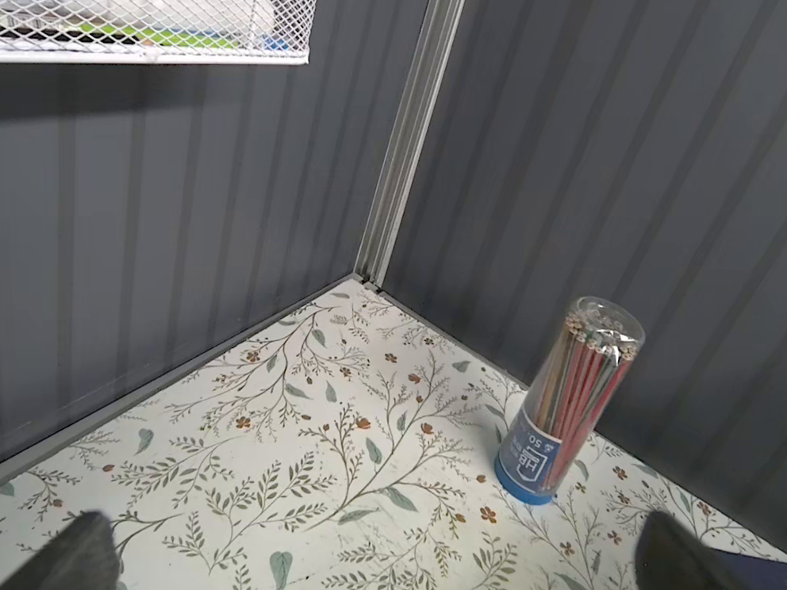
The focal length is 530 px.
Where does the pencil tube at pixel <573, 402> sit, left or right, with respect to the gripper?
Aligning the TCP with the pencil tube at pixel <573, 402> requires a shift to the right.

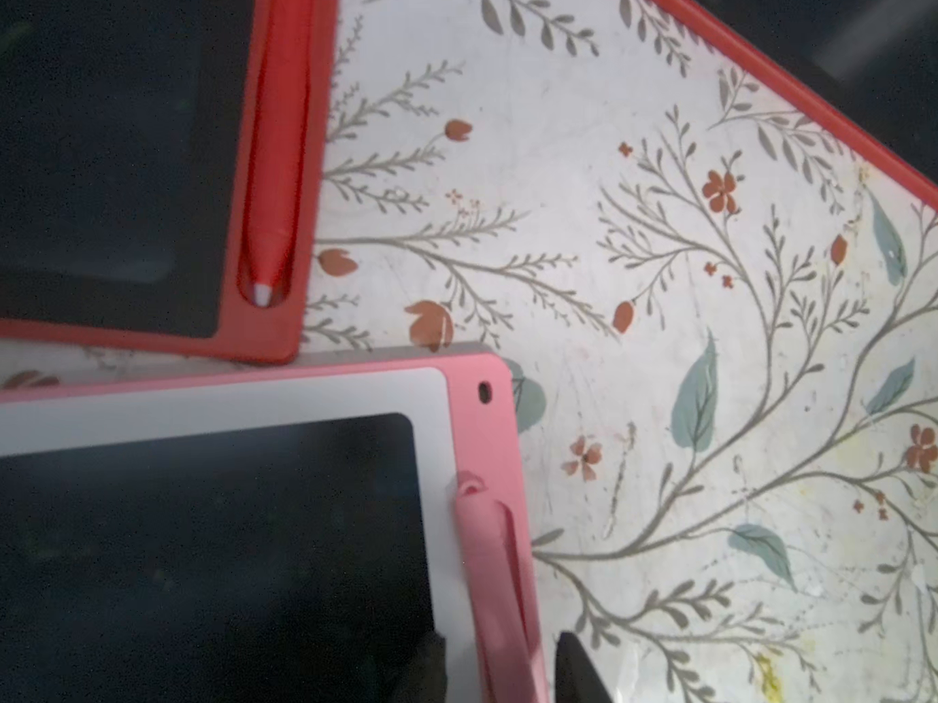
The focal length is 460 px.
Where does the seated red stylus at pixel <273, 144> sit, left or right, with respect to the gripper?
Aligning the TCP with the seated red stylus at pixel <273, 144> requires a shift to the left.

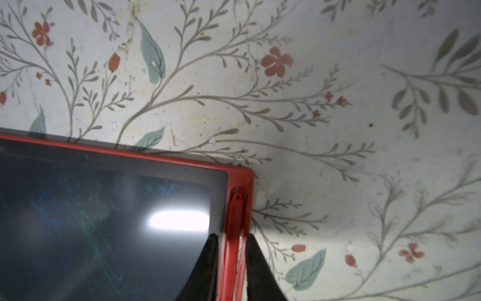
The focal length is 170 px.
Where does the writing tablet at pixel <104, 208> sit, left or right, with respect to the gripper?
Aligning the TCP with the writing tablet at pixel <104, 208> requires a shift to the left.

